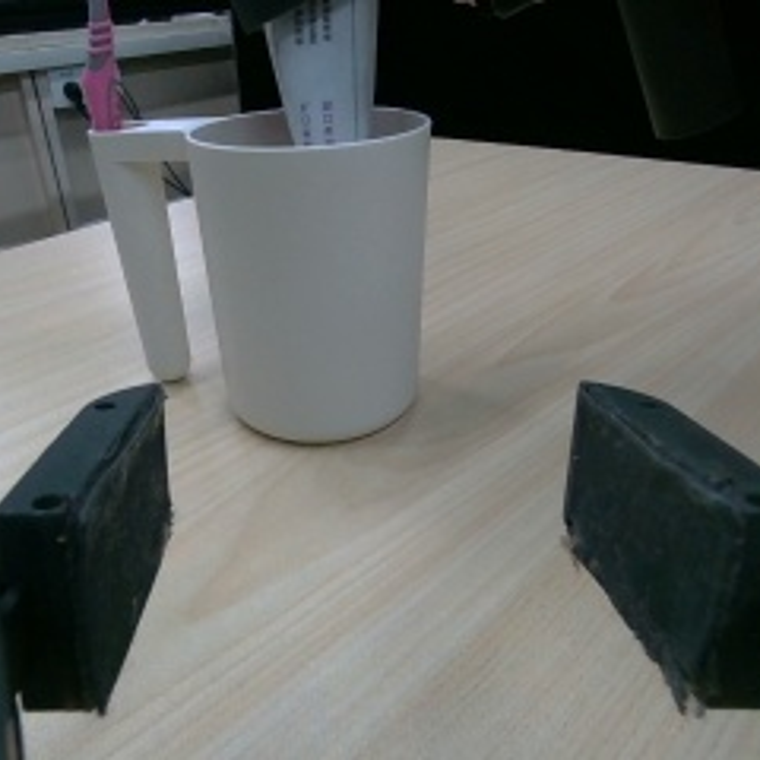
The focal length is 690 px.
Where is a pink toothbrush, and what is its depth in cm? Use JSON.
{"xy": [102, 74], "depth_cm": 21.9}
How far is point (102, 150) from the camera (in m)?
0.229
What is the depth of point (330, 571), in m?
0.183
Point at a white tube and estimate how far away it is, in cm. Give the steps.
Pixel: (324, 74)
Edge pixels: (273, 72), (375, 72)
Span in pixels = 375 - 273 = 102 px
True span ≈ 3.1 cm
Depth = focal length × true span / span in pixels = 690 × 3.1 / 102 = 21.0 cm
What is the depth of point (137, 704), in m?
0.152
